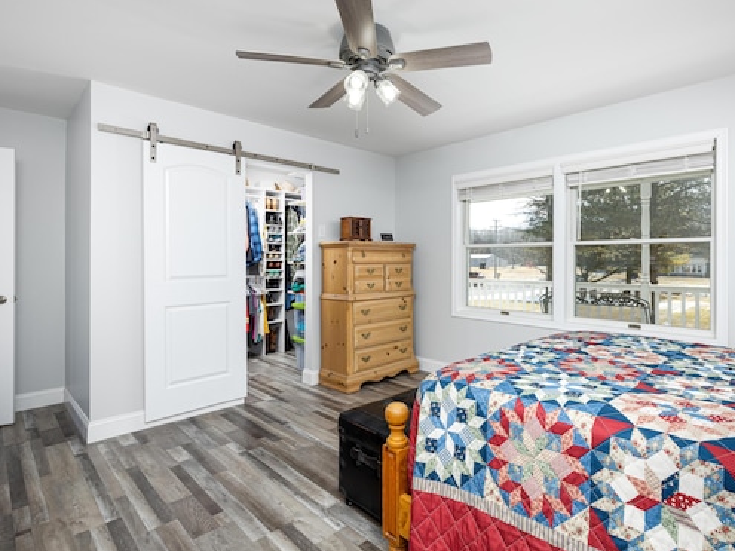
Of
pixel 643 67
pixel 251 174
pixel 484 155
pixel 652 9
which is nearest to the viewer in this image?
pixel 652 9

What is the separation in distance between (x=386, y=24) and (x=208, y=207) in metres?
2.12

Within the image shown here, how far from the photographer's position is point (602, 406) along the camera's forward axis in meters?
1.23

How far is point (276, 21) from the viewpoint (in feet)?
6.99

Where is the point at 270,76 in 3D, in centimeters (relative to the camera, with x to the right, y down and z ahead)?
(-64, -134, 278)

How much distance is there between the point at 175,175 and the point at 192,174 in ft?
0.41

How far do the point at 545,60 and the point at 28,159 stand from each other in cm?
417

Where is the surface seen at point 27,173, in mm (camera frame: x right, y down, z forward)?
(-2843, -872, 3698)

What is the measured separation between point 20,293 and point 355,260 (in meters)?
2.83

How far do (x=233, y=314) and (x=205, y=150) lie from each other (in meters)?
1.39

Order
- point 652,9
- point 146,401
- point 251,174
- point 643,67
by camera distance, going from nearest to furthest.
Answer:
1. point 652,9
2. point 643,67
3. point 146,401
4. point 251,174

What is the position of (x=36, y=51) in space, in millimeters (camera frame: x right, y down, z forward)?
(-1943, -1332, 2573)

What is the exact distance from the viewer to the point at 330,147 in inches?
171

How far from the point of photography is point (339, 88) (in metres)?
2.25

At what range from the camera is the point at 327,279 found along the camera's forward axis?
13.9 ft

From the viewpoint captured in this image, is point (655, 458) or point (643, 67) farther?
point (643, 67)

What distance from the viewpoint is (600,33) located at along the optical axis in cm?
209

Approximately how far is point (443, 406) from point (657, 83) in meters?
2.78

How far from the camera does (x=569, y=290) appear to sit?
136 inches

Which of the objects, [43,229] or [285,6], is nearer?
[285,6]

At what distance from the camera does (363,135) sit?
4.06m

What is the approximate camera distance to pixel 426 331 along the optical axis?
4.60 metres

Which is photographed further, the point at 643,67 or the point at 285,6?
the point at 643,67
